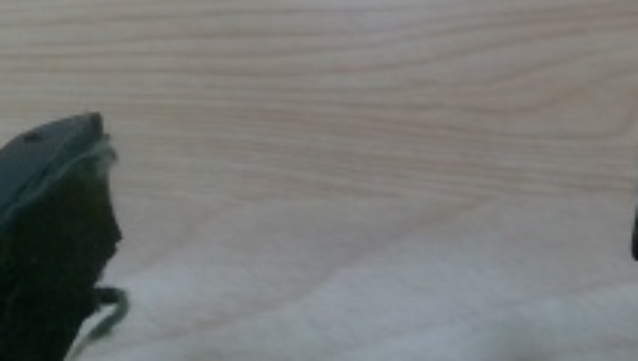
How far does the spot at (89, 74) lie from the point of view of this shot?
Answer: around 16.0 cm
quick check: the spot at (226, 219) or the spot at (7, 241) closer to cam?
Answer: the spot at (7, 241)
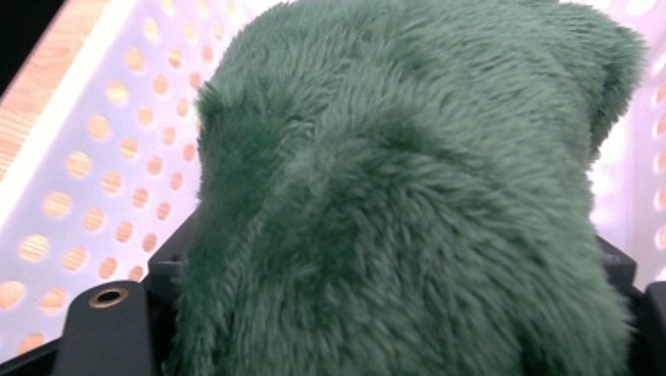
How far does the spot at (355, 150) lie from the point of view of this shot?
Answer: around 6.2 cm
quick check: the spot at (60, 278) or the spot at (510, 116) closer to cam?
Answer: the spot at (510, 116)
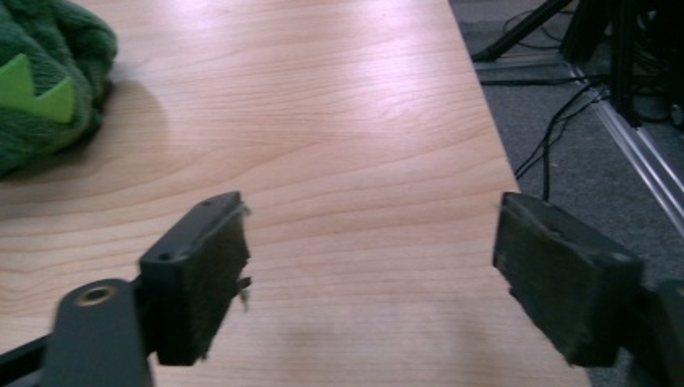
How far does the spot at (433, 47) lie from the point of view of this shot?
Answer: around 22.1 cm
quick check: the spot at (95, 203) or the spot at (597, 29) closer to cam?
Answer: the spot at (95, 203)
